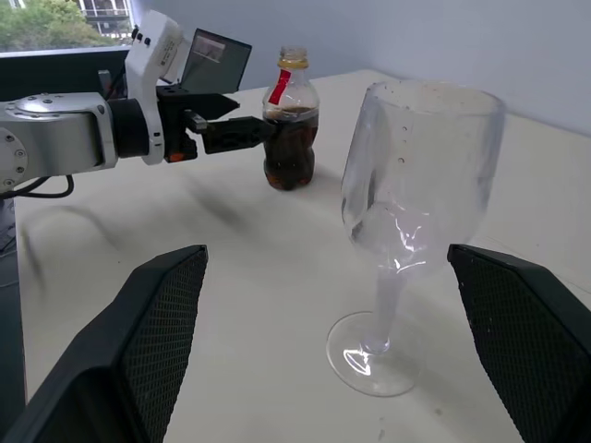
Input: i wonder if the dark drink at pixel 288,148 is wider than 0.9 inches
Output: yes
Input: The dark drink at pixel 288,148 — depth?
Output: about 15.7 inches
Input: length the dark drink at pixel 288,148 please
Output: about 3.8 inches
